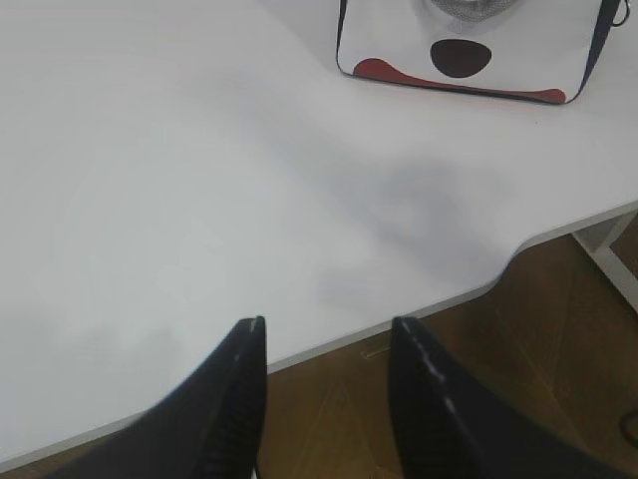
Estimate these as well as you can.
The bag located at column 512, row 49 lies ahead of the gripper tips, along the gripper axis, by 14.3 inches.
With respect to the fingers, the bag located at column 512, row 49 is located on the right.
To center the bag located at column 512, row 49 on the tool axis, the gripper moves 6.5 inches to the right and 2.5 inches up.
